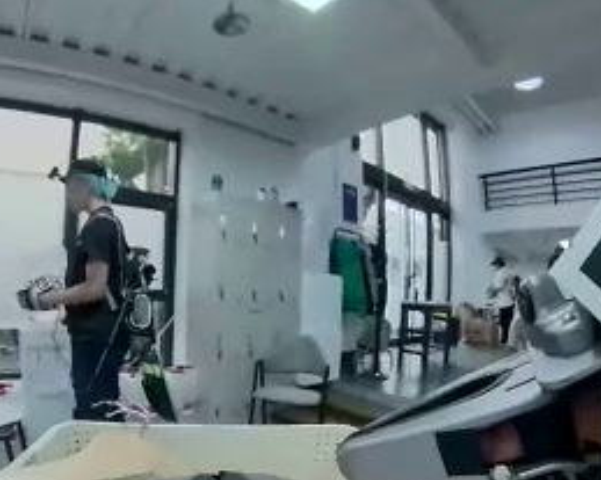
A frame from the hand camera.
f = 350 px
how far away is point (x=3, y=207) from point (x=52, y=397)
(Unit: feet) 4.9 ft
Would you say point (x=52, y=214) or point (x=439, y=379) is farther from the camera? Point (x=439, y=379)
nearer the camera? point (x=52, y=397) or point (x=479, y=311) Point (x=52, y=397)
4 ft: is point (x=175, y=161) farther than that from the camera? Yes
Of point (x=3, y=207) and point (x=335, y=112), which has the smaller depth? Point (x=3, y=207)
